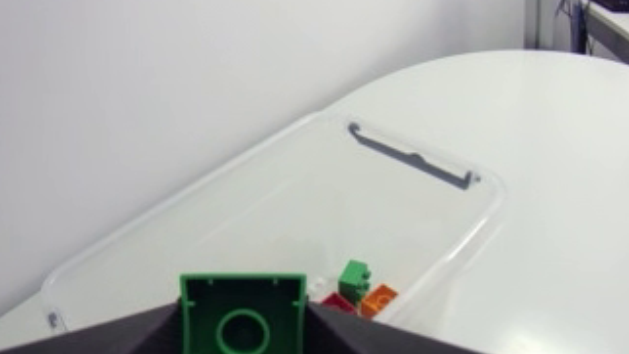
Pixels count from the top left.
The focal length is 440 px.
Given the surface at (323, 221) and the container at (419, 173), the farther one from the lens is the surface at (323, 221).
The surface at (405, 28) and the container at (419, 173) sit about six hundred forty-four millimetres from each other.
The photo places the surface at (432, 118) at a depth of six hundred ninety-three millimetres.
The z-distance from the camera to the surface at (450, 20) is one thousand one millimetres.
